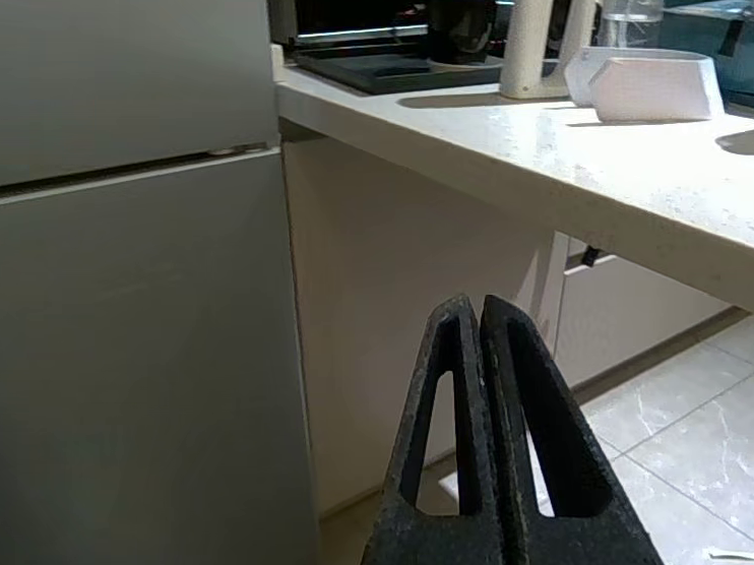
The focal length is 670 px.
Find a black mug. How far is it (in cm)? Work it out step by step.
Position in the image: (457, 3)
Endpoints: (428, 24), (492, 24)
Size in pixels = 492 - 428 = 64 px
True size ≈ 8.0 cm
Distance = focal length · true size / size in pixels = 670 · 8.0 / 64 = 83.8 cm
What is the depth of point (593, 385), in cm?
166.7
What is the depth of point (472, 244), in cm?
115.8
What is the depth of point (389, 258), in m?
1.06
